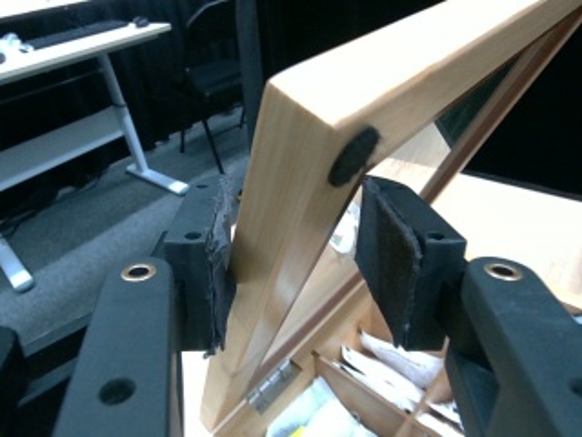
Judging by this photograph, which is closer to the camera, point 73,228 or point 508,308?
point 508,308

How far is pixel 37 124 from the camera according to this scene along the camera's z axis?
1727 millimetres

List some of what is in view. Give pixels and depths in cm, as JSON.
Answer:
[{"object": "desk", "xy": [20, 55], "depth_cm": 133.4}]

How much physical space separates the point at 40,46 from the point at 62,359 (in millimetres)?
1743

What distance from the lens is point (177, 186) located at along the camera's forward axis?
6.200 feet

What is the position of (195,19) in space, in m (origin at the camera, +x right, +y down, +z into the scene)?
(-0.445, -0.926, 1.805)

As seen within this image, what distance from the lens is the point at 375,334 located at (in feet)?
1.00

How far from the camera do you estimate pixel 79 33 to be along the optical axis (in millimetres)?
1488

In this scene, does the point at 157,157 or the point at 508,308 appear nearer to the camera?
the point at 508,308

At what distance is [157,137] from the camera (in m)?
2.31

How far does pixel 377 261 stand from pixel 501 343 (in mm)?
40

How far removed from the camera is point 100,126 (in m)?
1.88

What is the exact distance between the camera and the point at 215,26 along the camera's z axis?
1905 millimetres

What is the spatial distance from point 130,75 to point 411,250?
2256 millimetres

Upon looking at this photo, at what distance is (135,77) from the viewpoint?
205.3 centimetres

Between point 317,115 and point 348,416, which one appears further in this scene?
point 348,416

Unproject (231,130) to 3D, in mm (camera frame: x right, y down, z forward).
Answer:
(-362, -537, 2391)

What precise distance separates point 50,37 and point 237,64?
2.852 feet
